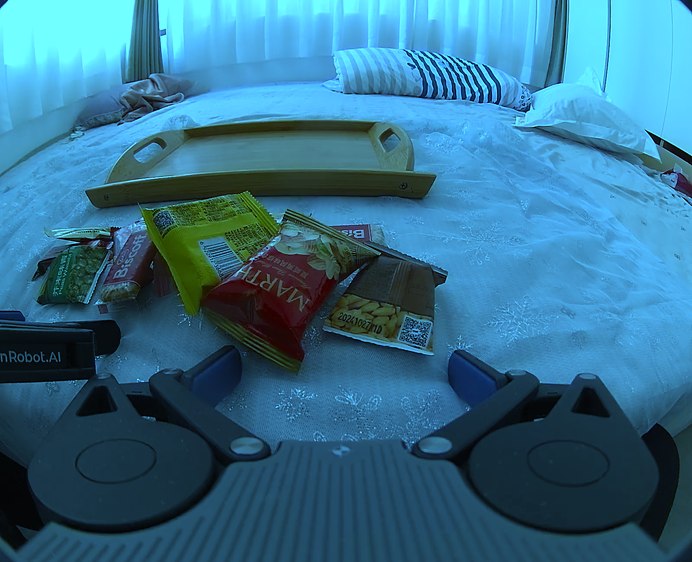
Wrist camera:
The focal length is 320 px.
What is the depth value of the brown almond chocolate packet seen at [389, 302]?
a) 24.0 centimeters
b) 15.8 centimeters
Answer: b
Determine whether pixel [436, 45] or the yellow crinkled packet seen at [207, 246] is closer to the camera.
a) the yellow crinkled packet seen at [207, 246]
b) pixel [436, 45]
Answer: a
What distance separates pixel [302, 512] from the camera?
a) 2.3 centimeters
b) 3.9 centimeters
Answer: b
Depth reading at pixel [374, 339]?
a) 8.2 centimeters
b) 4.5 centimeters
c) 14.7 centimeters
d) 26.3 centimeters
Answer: c
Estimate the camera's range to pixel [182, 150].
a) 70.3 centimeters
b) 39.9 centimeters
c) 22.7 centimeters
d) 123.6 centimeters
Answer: b
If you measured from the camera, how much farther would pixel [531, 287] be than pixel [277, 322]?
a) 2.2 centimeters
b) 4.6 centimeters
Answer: b
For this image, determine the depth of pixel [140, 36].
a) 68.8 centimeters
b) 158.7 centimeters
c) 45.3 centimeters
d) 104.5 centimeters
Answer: d
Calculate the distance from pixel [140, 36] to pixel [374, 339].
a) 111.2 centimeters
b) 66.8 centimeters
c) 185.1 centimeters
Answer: c
